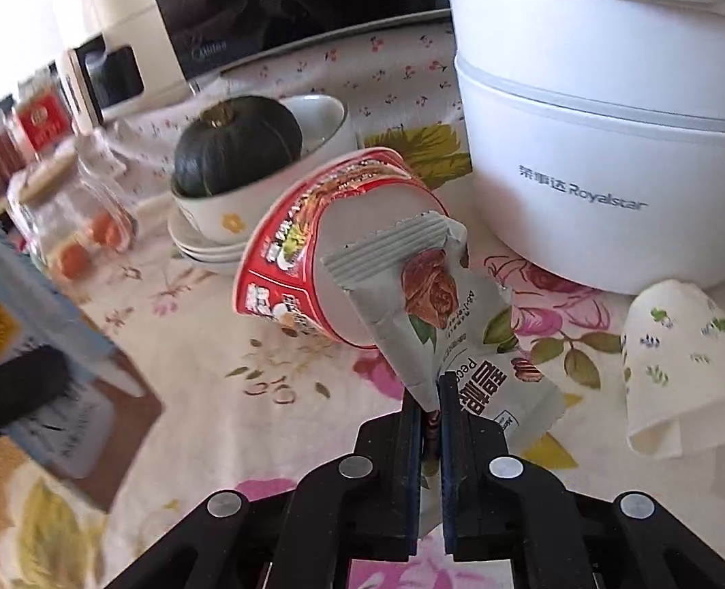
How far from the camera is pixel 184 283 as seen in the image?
13.54 inches

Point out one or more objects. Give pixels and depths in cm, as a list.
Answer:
- brown rose (434, 315): 11.5 cm
- dark green squash (236, 144): 27.2 cm

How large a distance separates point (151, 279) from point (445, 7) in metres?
0.369

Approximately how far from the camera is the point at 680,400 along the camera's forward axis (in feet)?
0.423

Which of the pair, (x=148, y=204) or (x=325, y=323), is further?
(x=148, y=204)

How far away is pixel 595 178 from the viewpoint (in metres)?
0.161

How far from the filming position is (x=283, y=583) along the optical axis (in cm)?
5.2

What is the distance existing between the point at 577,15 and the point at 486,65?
0.211 ft

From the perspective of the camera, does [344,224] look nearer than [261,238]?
Yes

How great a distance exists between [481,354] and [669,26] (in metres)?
0.135

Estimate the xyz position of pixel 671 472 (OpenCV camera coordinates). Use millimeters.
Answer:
(134, 83, 138)

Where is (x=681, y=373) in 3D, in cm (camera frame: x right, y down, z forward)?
(13.1, 3.5, 13.6)

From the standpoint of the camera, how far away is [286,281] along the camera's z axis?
0.213m

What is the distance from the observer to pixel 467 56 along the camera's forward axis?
0.633 ft

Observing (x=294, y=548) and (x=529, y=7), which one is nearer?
(x=294, y=548)

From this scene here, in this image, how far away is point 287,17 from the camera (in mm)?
327

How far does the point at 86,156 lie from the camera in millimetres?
484

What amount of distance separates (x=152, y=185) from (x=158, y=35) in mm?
196
